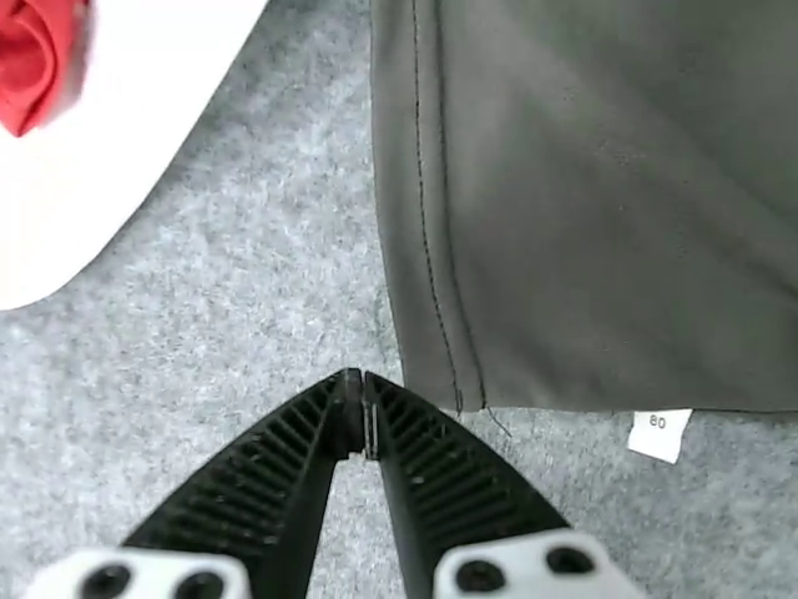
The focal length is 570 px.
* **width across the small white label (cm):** 1.5
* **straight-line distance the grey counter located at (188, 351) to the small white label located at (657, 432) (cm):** 13.8
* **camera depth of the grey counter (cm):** 16.4
